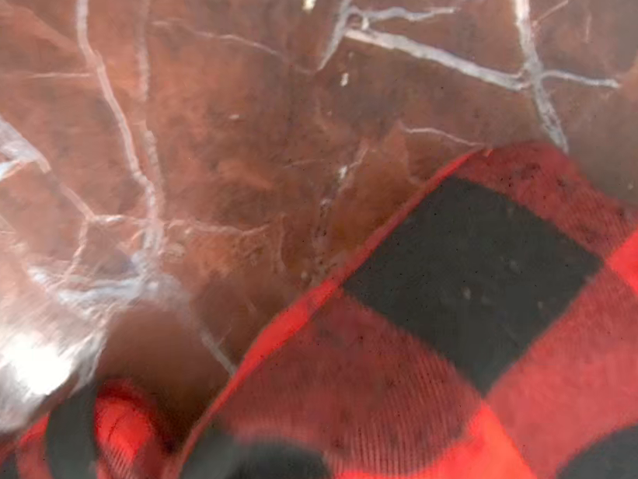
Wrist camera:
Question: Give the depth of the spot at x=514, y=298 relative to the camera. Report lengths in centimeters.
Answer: 12.3

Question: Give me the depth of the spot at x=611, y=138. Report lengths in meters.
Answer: 0.163

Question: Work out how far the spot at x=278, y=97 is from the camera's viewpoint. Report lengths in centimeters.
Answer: 14.5

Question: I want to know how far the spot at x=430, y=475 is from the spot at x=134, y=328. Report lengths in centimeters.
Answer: 8.9

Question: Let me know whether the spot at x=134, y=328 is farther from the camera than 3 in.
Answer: yes

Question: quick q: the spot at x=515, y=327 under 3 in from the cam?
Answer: no

